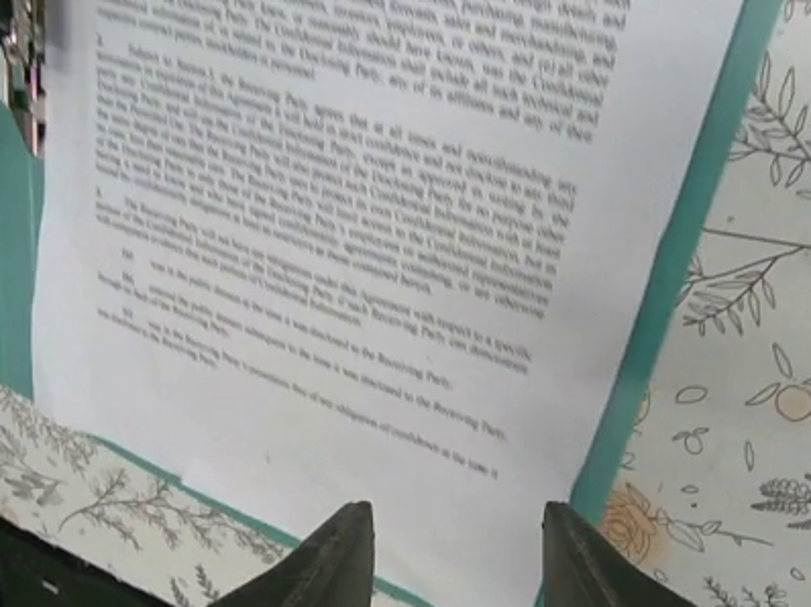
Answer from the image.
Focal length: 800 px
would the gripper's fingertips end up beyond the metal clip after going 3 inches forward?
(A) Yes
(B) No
B
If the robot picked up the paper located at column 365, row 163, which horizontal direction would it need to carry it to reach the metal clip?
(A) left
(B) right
A
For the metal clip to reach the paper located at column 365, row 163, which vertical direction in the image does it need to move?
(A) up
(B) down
B
